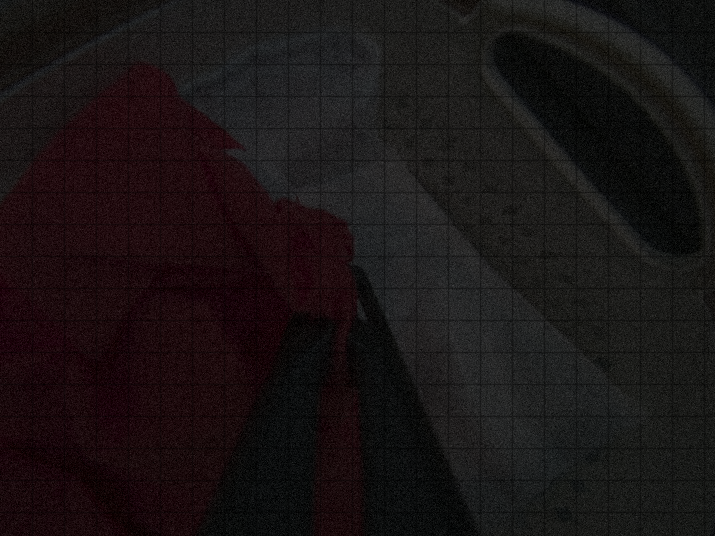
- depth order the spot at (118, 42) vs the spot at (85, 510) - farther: The spot at (85, 510)
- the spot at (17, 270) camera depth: 8.8 cm
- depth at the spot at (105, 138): 8.5 cm
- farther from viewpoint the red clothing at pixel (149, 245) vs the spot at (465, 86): The spot at (465, 86)
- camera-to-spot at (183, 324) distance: 10.1 cm
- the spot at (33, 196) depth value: 8.4 cm
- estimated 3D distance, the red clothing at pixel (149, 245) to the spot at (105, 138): 2.9 cm
